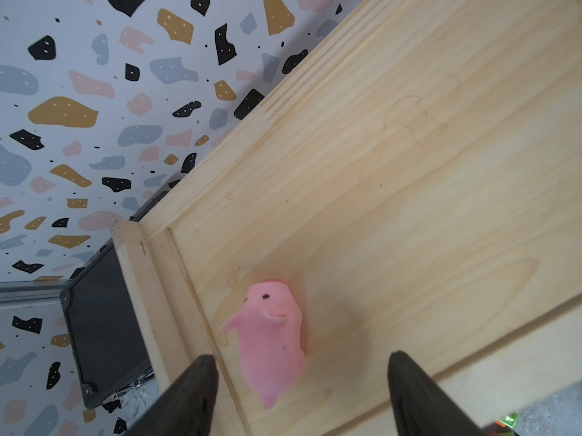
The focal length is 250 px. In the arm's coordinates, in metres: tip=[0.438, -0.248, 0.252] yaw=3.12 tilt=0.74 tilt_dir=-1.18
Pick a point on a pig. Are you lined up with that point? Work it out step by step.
Pig: pixel (272, 336)
Spot straight below the gripper: (322, 346)
Error right in the picture ≈ -0.017 m
Error up in the picture ≈ 0.007 m
Picture right, in the arm's axes = (cos(yaw), sin(yaw)) = (cos(3.12), sin(3.12)) = (-1.000, 0.022)
Picture up, in the arm's axes = (-sin(yaw), cos(yaw)) = (-0.022, -1.000)
Move = error right * picture right + error up * picture up = -0.017 * (-1.000, 0.022) + 0.007 * (-0.022, -1.000) = (0.017, -0.007) m
Target = tip + move = (0.438, -0.248) + (0.017, -0.007) = (0.455, -0.255) m
Distance to move = sqrt(0.017^2 + (-0.007)^2) = 0.018 m
Lined up (within 0.02 m)? 0.018 < 0.02, so yes
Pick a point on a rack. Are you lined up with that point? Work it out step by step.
Rack: pixel (449, 189)
Spot straight below the gripper: (322, 346)
Error right in the picture ≈ 0.063 m
Error up in the picture ≈ 0.069 m
Picture right, in the arm's axes = (cos(yaw), sin(yaw)) = (cos(3.12), sin(3.12)) = (-1.000, 0.022)
Picture up, in the arm's axes = (-sin(yaw), cos(yaw)) = (-0.022, -1.000)
Move = error right * picture right + error up * picture up = 0.063 * (-1.000, 0.022) + 0.069 * (-0.022, -1.000) = (-0.065, -0.068) m
Target = tip + move = (0.438, -0.248) + (-0.065, -0.068) = (0.373, -0.316) m
Distance to move = sqrt((-0.065)^2 + (-0.068)^2) = 0.094 m
Lined up (within 0.02 m)? 0.094 >= 0.02, so no
